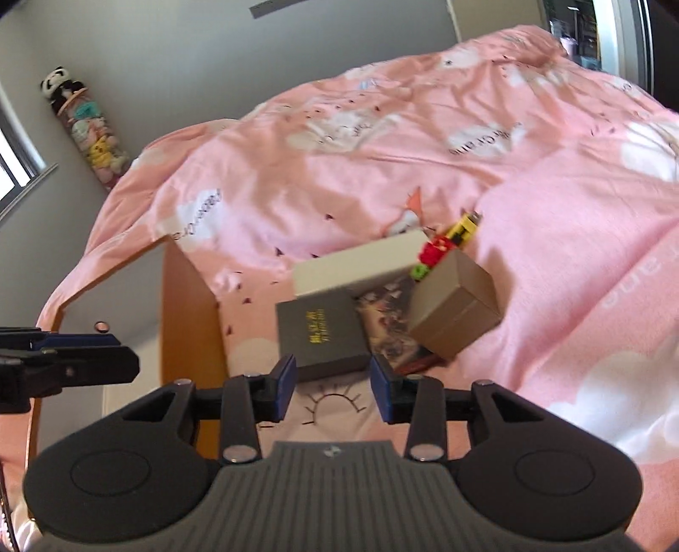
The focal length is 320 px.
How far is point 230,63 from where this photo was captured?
1526mm

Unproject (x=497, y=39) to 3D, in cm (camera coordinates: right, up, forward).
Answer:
(52.1, 79.5, 69.2)

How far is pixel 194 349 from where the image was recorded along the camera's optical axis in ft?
0.871

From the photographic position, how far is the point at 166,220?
547 millimetres

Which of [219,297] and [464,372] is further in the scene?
[219,297]

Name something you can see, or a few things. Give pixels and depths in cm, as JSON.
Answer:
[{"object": "patterned dark box", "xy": [388, 316], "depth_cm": 28.6}, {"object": "tan box", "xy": [456, 304], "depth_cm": 20.8}, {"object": "beige flat box", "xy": [361, 266], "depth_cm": 32.6}, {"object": "dark grey box", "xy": [323, 331], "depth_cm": 27.6}, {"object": "pink bedspread", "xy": [552, 255], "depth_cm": 18.6}]

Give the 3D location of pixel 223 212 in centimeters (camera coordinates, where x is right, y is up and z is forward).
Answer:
(-18.3, 11.9, 48.6)

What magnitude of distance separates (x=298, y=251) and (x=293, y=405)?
0.700 ft

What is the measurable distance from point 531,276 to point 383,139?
0.413 metres

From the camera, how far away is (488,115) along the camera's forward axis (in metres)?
0.491

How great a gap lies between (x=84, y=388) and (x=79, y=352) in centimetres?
32.3

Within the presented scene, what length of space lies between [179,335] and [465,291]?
232mm

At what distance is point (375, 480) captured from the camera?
49 mm

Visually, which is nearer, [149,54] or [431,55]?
[431,55]

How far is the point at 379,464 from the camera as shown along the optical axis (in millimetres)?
53

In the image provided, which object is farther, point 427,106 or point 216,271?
point 427,106

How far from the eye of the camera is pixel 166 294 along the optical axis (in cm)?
26.1

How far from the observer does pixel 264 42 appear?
1.466 meters
